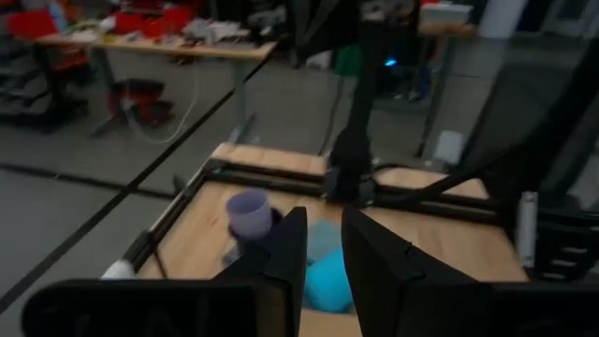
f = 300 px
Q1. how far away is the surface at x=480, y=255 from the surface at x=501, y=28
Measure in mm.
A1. 5190 mm.

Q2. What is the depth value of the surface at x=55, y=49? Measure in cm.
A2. 283.1 cm.

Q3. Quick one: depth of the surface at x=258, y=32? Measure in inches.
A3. 13.2 in.

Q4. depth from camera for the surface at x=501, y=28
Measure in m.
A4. 4.477 m.

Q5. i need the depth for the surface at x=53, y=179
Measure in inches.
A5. 87.5 in.

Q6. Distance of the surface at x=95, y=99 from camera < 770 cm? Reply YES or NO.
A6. YES.

